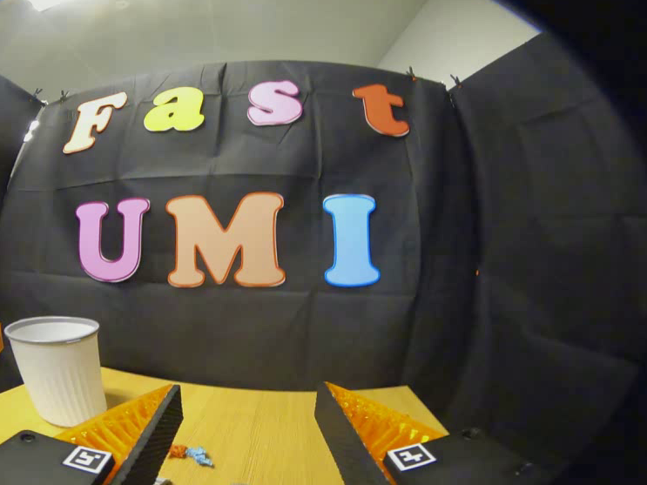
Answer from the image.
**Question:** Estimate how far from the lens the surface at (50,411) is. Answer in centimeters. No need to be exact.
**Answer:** Roughly 23 centimetres

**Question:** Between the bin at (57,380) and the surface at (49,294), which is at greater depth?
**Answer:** The surface at (49,294)

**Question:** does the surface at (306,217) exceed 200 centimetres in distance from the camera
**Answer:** No

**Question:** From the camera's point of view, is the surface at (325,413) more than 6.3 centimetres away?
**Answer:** Yes

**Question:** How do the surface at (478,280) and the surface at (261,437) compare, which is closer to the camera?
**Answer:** The surface at (261,437)

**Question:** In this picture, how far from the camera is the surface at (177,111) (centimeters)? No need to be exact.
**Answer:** Roughly 84 centimetres

